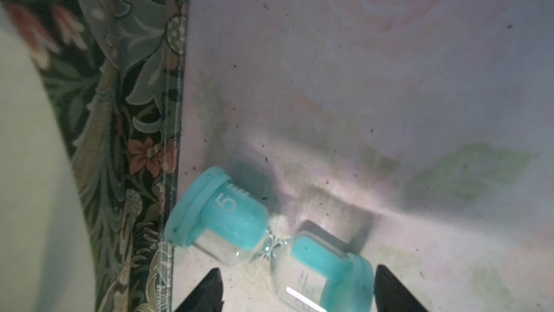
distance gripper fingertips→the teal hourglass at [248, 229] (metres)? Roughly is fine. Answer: 0.03 m
